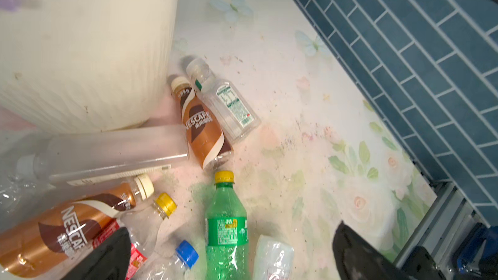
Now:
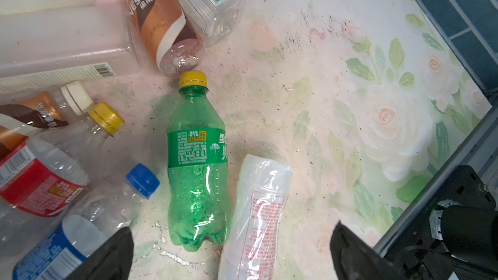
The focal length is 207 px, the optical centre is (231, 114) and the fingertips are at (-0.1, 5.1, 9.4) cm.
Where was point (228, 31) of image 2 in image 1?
[246, 135]
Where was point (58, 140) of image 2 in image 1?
[135, 222]
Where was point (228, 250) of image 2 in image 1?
out of view
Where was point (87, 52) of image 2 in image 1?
[159, 157]
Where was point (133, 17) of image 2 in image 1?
[188, 131]
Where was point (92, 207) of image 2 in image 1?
[157, 278]
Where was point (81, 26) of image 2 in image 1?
[156, 139]
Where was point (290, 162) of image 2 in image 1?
[290, 240]
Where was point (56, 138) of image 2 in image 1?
[133, 220]
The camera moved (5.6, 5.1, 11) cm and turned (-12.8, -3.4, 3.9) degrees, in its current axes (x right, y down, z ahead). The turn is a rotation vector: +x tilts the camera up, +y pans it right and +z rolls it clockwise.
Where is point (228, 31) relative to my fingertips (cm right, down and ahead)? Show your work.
Match in image 1: (246, 135)
Lens distortion: small, but non-square pixels can throw off triangulation
Estimated depth ≈ 28.3 cm
Right of the camera ≈ -0.3 cm
Down from the camera ≈ -10.5 cm
Offset = (right, down, depth) - fingertips = (-0.3, -10.5, 28.3) - (-0.1, 5.1, 9.4) = (-0.2, -15.6, 18.9) cm
Between the fingers? no
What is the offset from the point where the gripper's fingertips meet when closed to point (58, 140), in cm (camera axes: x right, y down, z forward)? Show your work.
Match in image 1: (135, 222)
Lens distortion: small
Corrected for the turn = (135, 222) rotated by (12.8, 3.4, -3.9) degrees = (162, 172)
Shift in x = 162 - 58 = 104 px
Pixels from centre = 162 - 231 = -69 px
Depth = (focal length · move right - pixels from centre · move ahead) / shift = (207 · 5.6 - (-69) · 11) / 104 = (1159.2 - (-759)) / 104 = 1918.2 / 104 = 18.4 cm
Right of the camera ≈ -15.3 cm
Down from the camera ≈ 2.1 cm
Offset = (right, down, depth) - fingertips = (-15.3, 2.1, 18.4) - (-0.1, 5.1, 9.4) = (-15.2, -3.0, 9.0) cm
Between the fingers? no
